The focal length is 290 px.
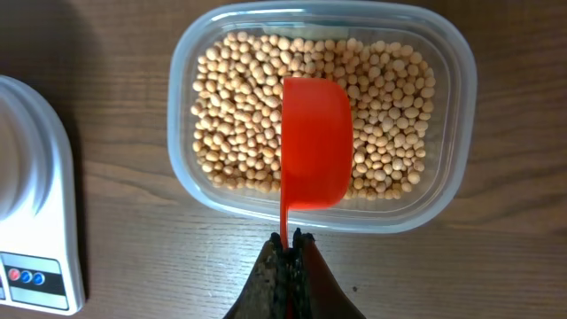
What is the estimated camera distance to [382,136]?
0.17 m

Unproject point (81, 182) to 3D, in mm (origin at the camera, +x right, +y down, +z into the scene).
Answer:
(-188, 23, 268)

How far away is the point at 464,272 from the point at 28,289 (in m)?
0.39

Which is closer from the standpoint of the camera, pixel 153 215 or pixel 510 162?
pixel 510 162

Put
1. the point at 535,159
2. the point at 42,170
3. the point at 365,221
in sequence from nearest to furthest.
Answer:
the point at 365,221 → the point at 535,159 → the point at 42,170

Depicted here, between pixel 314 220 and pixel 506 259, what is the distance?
0.16 m

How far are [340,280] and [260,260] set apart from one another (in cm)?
17.6

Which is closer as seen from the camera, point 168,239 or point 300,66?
point 300,66

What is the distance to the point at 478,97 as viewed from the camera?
0.660ft

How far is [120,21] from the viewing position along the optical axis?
0.24 meters

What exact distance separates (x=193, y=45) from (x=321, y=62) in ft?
0.24

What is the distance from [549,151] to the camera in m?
0.20

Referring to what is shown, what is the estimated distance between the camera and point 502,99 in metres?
0.20

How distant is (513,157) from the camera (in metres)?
0.20

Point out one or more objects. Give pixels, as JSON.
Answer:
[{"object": "red scoop", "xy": [316, 143]}]

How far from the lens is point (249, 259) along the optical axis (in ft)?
0.81

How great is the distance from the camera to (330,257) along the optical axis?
0.23 m

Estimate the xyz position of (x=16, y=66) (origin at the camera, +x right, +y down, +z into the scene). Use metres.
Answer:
(-0.247, -0.085, 0.266)
